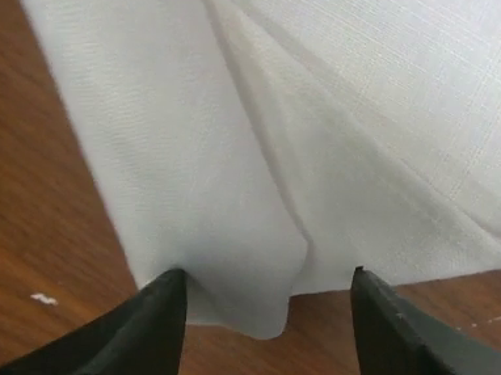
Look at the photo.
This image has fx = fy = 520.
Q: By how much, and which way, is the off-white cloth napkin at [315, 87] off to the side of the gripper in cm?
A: 1.4 centimeters right
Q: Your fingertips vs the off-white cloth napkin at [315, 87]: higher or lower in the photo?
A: lower
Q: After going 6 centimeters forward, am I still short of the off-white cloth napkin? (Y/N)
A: N
